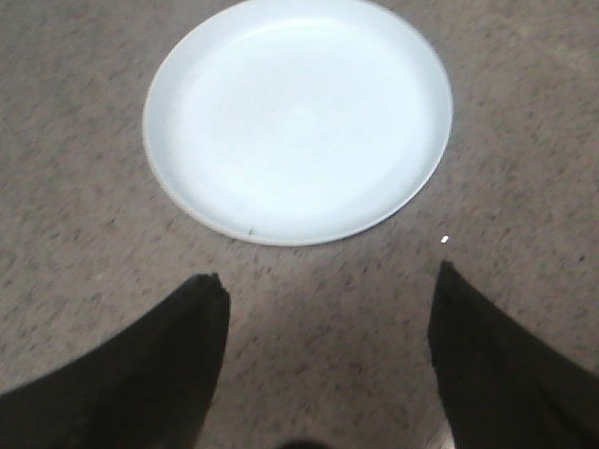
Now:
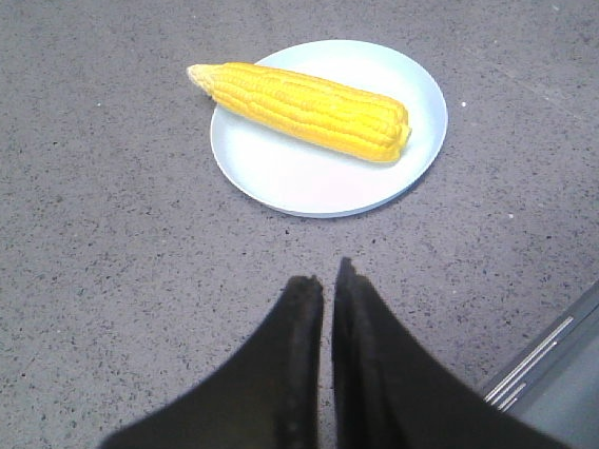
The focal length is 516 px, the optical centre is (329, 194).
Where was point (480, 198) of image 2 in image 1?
[495, 207]
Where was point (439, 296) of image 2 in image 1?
hidden
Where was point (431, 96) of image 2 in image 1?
[430, 69]
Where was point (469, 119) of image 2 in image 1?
[475, 97]
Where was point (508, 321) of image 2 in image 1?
hidden
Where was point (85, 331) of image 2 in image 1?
hidden
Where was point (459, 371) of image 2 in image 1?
hidden
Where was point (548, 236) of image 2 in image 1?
[582, 257]
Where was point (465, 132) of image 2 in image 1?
[473, 114]
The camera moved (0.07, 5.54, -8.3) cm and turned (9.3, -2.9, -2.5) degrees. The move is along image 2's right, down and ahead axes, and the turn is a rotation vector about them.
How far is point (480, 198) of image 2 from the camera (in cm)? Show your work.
In image 1: (495, 207)
Lens distortion: small
Corrected for the turn = (495, 207) rotated by (-9.3, 2.9, 2.5) degrees = (525, 301)
Parallax in y = 301 - 198 = 103 px
Pixels from centre = 301 - 194 = 107 px
Depth = (focal length × move down - pixels from centre × move ahead) / parallax = (516 × 5.54 - 107 × (-8.3)) / 103 = (2858.64 - (-888.1)) / 103 = 3746.74 / 103 = 36.4 cm
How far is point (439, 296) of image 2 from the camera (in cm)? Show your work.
In image 1: hidden, so can't triangulate
Estimated depth ≈ 32.6 cm
